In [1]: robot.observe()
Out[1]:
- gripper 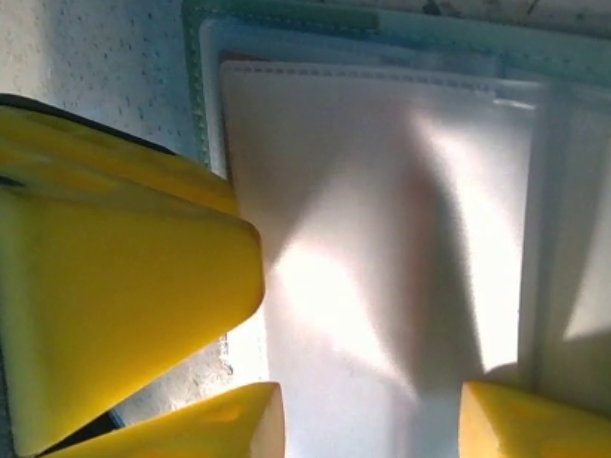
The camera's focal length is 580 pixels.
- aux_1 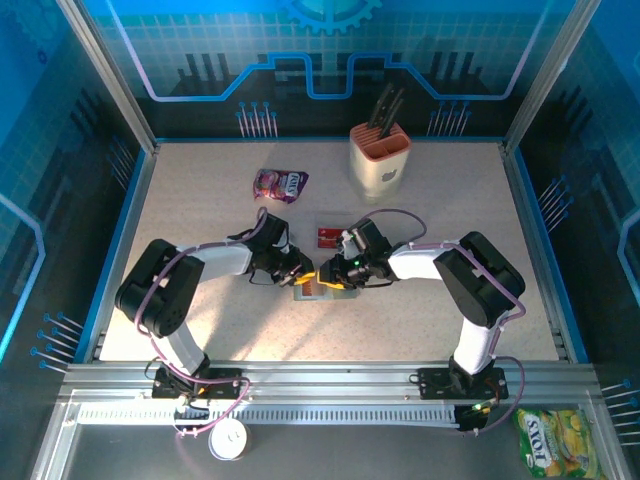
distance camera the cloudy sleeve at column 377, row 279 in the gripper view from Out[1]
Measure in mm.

Estimated at 100 mm.

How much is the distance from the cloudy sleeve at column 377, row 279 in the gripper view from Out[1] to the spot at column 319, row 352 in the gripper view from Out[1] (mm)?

That's roughly 28 mm.

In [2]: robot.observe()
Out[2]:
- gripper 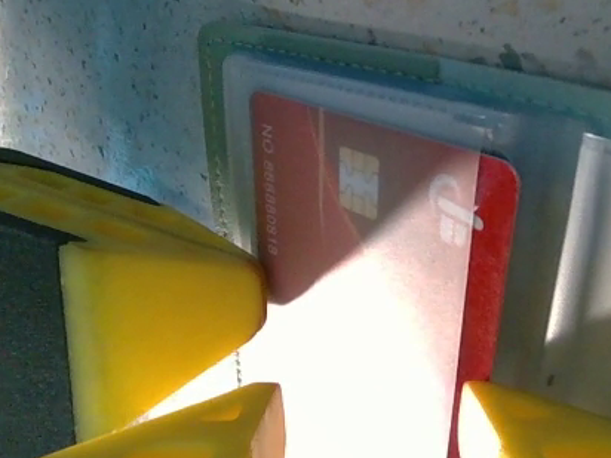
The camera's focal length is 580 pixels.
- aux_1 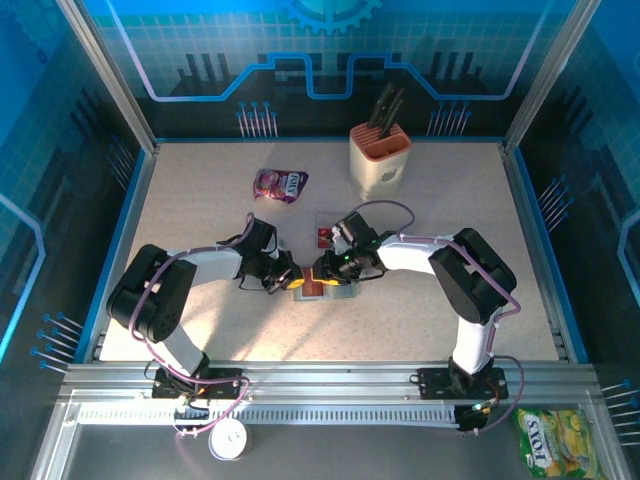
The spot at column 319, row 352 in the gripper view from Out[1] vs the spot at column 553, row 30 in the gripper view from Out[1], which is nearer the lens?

It looks like the spot at column 553, row 30 in the gripper view from Out[1] is nearer.

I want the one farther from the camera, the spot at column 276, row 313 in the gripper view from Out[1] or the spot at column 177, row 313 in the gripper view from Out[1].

The farther one is the spot at column 276, row 313 in the gripper view from Out[1].

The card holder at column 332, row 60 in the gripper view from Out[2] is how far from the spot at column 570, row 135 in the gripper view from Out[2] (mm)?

approx 48 mm

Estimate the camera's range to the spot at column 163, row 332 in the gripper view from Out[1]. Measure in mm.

87 mm.

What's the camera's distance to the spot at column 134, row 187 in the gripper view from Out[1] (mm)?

Maybe 93 mm.

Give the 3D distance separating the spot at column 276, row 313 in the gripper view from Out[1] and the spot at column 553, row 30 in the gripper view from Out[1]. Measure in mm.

It comes to 84 mm.

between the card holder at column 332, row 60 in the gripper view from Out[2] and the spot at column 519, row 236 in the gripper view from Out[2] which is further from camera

The card holder at column 332, row 60 in the gripper view from Out[2] is further.

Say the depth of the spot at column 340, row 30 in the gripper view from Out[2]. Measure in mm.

I'd estimate 100 mm.

